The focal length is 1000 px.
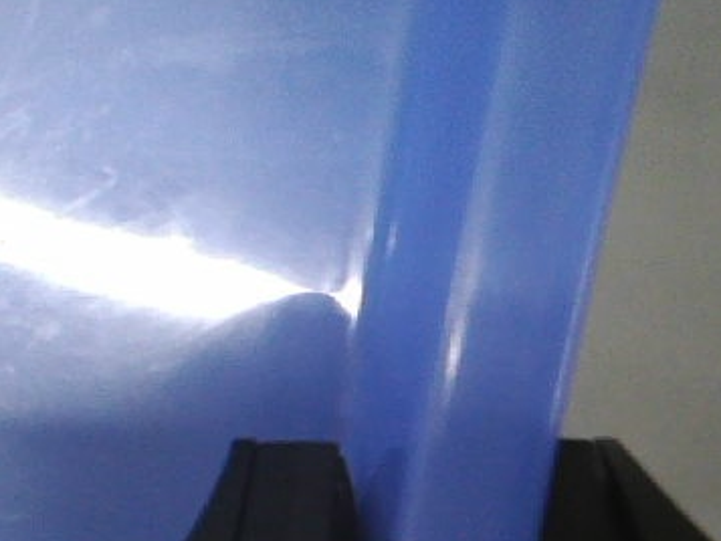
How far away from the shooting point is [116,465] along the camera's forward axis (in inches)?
5.66

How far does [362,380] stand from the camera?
0.455 feet

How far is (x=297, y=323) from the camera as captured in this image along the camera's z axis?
0.14m

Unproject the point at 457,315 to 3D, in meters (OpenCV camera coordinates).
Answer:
(0.009, 0.004, 0.094)

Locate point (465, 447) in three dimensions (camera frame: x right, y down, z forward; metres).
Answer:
(0.010, 0.016, 0.091)

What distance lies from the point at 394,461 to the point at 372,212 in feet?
0.15

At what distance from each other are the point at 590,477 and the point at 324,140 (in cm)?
6.1

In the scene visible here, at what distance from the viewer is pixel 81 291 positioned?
139mm

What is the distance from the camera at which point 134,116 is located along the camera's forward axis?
13.4 cm

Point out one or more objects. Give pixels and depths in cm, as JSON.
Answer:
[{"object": "blue tray", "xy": [77, 93], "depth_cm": 13.3}]

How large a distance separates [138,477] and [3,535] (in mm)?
20

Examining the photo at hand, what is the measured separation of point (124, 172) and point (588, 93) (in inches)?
2.78

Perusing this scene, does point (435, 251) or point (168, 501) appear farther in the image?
point (168, 501)

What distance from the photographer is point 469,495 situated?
0.09m

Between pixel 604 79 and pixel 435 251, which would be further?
pixel 435 251

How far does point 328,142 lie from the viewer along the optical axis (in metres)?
0.14

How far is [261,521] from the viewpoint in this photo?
93 mm

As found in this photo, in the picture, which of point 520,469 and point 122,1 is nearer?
point 520,469
